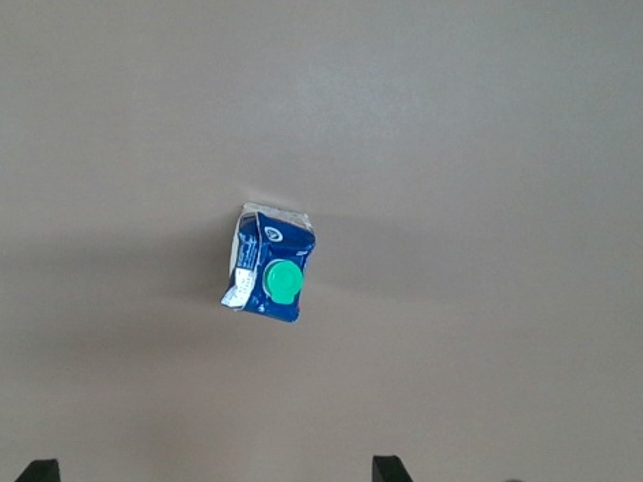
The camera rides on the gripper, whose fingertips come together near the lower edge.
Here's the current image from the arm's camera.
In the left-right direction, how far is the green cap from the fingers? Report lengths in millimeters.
Right: 39 millimetres.
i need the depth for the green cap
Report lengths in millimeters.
432 millimetres.
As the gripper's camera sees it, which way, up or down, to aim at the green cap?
Up.
